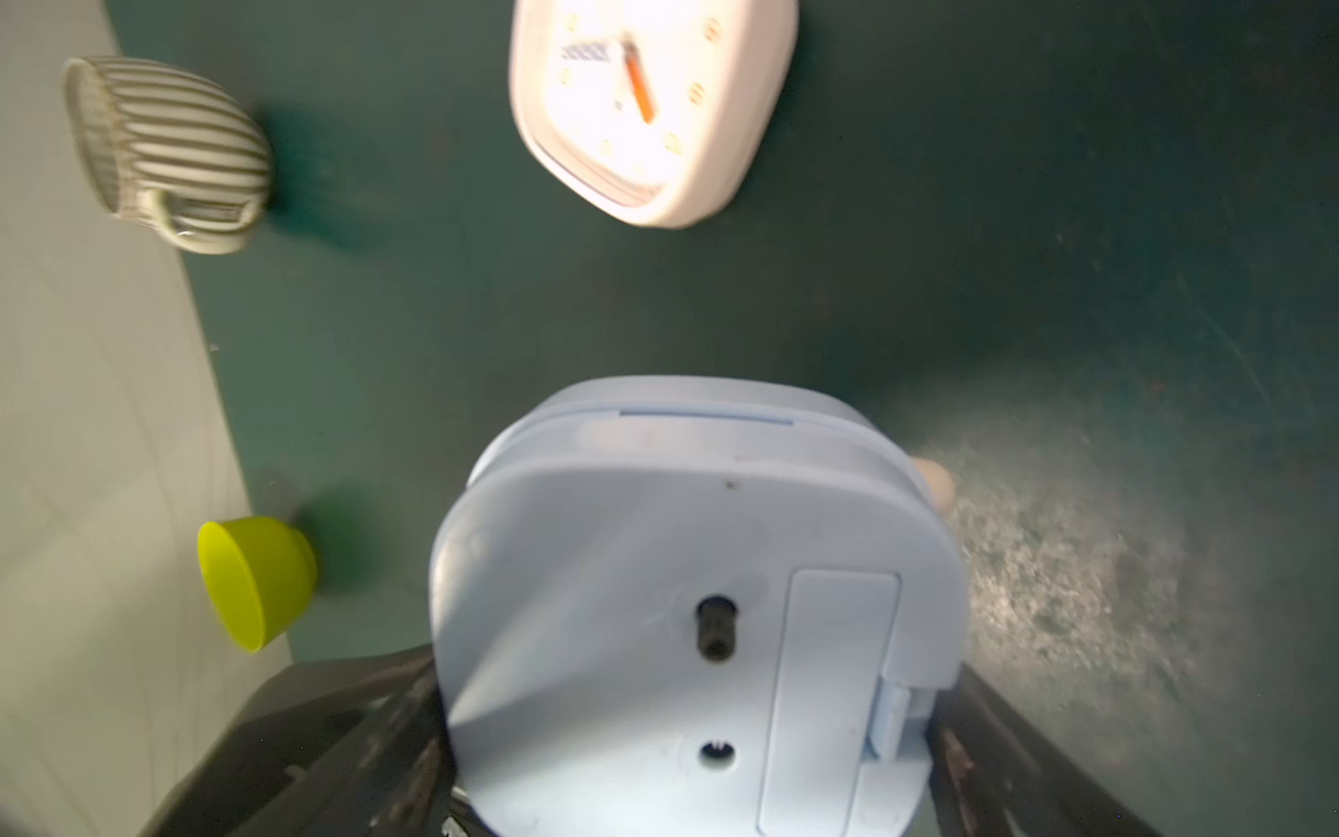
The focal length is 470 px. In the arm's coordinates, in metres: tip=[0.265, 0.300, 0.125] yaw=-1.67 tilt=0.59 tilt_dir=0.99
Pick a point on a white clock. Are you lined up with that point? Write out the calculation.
White clock: at (644, 82)
Spot straight below the gripper: (682, 678)
Gap right in the picture: about -0.061 m
Gap up in the picture: about 0.139 m
Picture right, in the arm's axes = (cos(yaw), sin(yaw)) = (cos(-1.67), sin(-1.67)) = (-0.099, -0.995)
Picture up, in the arm's axes = (-sin(yaw), cos(yaw)) = (0.995, -0.099)
Move = gap right * picture right + gap up * picture up = -0.061 * (-0.099, -0.995) + 0.139 * (0.995, -0.099) = (0.144, 0.047) m
Goal = tip + move = (0.265, 0.300) + (0.144, 0.047) = (0.409, 0.347) m
Distance to move = sqrt(0.144^2 + 0.047^2) = 0.151 m
Lined up (within 0.02 m)? 0.151 >= 0.02, so no
